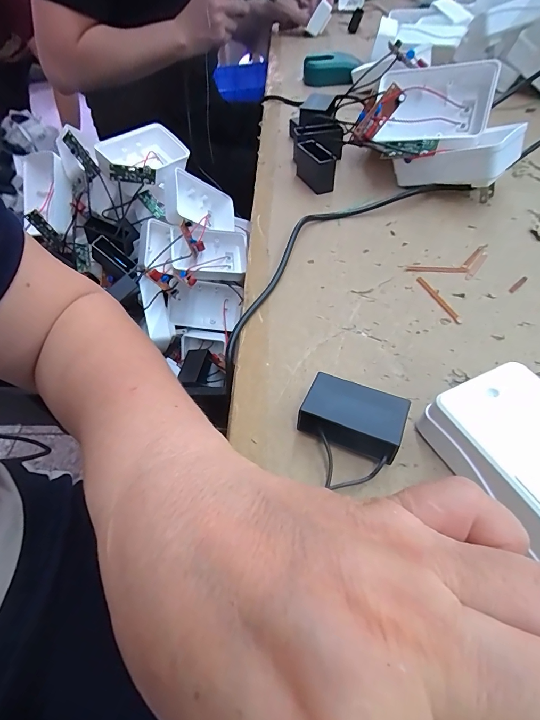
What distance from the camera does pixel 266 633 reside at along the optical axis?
0.230 feet

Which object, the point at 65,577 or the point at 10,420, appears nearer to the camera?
the point at 65,577

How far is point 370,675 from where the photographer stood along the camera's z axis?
62mm

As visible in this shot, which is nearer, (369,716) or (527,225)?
(369,716)

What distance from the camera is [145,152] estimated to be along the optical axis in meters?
0.417

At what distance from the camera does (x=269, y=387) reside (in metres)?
0.209

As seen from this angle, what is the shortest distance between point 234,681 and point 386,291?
0.235 meters

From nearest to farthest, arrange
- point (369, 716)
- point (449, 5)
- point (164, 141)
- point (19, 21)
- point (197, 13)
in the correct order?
point (369, 716) < point (164, 141) < point (449, 5) < point (197, 13) < point (19, 21)

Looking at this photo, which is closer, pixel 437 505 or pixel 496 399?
pixel 437 505

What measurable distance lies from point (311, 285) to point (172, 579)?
0.712 ft

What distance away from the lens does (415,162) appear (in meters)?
0.317

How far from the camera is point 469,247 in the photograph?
28.1cm

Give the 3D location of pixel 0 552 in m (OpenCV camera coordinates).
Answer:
(-0.194, 0.139, 0.253)

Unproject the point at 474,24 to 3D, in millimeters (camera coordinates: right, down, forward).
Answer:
(254, -415, 471)

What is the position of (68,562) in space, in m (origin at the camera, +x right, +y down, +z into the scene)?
(-0.181, 0.182, 0.316)

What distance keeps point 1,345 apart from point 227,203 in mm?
343

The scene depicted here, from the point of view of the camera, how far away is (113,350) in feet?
0.632

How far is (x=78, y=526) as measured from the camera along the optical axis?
33.7 cm

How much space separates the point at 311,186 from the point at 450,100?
0.423 feet

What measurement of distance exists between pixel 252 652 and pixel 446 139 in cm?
36.7

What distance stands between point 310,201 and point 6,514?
368 mm

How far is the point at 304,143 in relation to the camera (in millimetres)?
350

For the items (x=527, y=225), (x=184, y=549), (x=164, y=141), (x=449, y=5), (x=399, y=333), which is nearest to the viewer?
(x=184, y=549)
